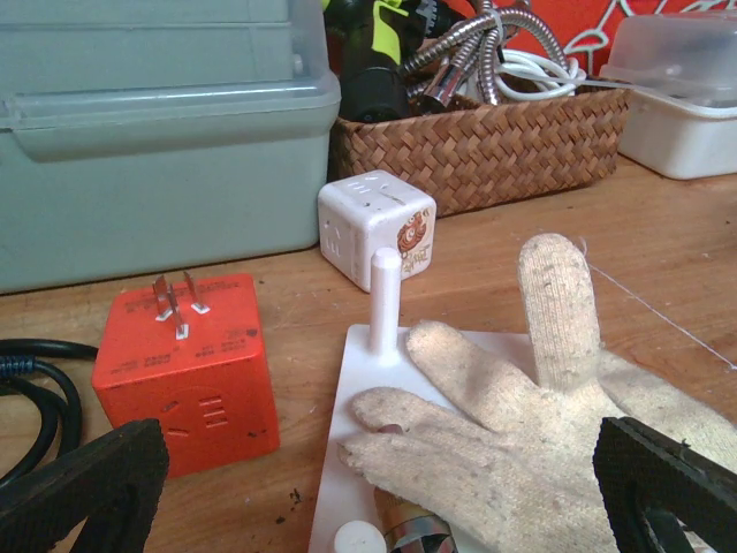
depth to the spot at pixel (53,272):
10.9 inches
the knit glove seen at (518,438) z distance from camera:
7.4 inches
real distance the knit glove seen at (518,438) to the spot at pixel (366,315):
4.7 inches
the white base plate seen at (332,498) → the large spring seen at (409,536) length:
1.7 inches
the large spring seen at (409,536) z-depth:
5.3 inches
